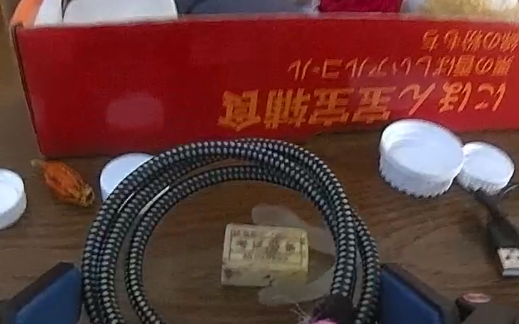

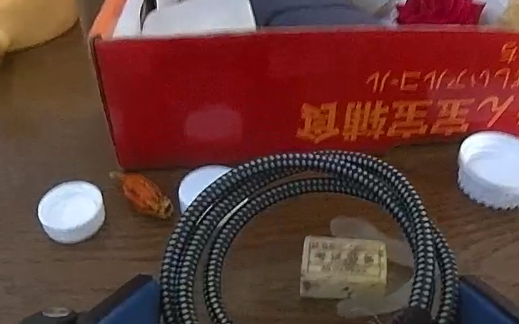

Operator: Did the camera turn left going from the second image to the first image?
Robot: no
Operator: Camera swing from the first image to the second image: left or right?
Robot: left
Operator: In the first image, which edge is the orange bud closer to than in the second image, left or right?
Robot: left
